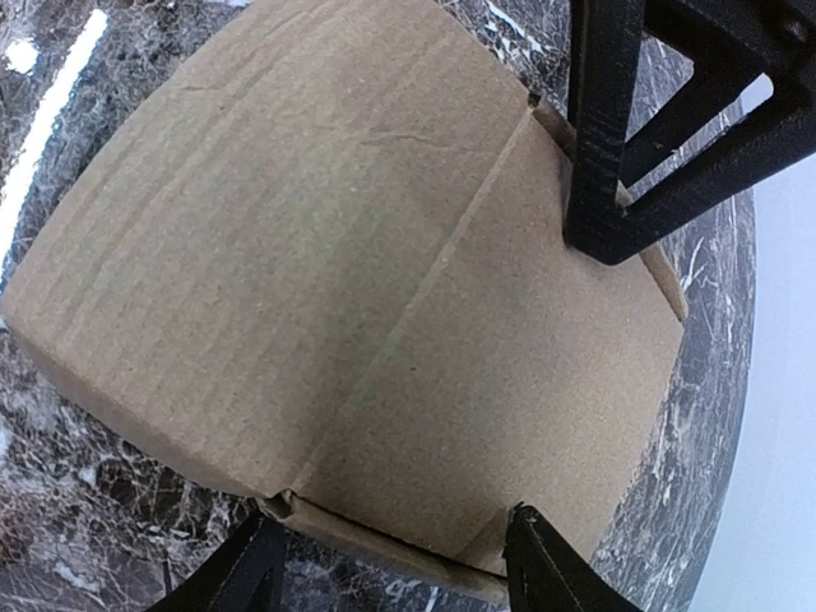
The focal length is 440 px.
Question: distance left right from fingers to the plain brown paper box seen at x=307, y=283 (millimetres)? Roughly is fine. Answer in a sentence.
Answer: To line the gripper up with the plain brown paper box seen at x=307, y=283, it needs to move 15 mm to the left.

Question: gripper cam: up or down to line up with the plain brown paper box seen at x=307, y=283? Answer in a sentence.
Answer: To point right at the plain brown paper box seen at x=307, y=283, the image-frame shift for the gripper is up.

Question: How much reach is still needed along the approach axis to get level with the plain brown paper box seen at x=307, y=283 (millimetres)? Roughly is fine. Answer in a sentence.
Answer: The approach-axis offset between the TCP and the plain brown paper box seen at x=307, y=283 is 6 mm.

